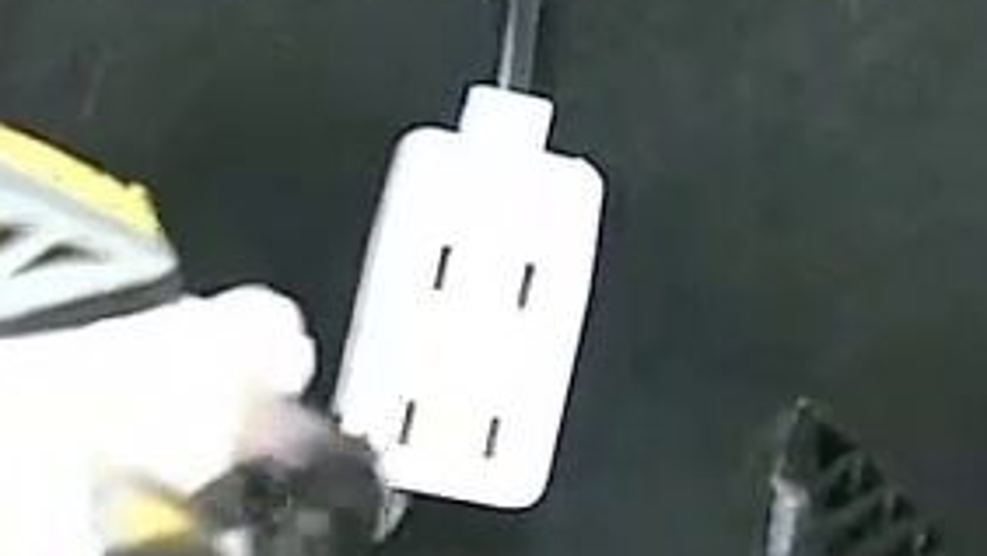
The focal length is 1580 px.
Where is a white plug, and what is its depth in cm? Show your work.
Position in the image: (484, 229)
Endpoints: (429, 496), (517, 92)
Size in pixels = √((517 − 429)² + (496 − 92)²) = 413 px
Physical size ≈ 5.7 cm
Distance from the camera = focal length × physical size ÷ size in pixels = 1580 × 5.7 ÷ 413 = 21.8 cm
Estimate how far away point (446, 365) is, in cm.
21.5
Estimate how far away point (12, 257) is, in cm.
12.8
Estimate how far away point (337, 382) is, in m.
0.233
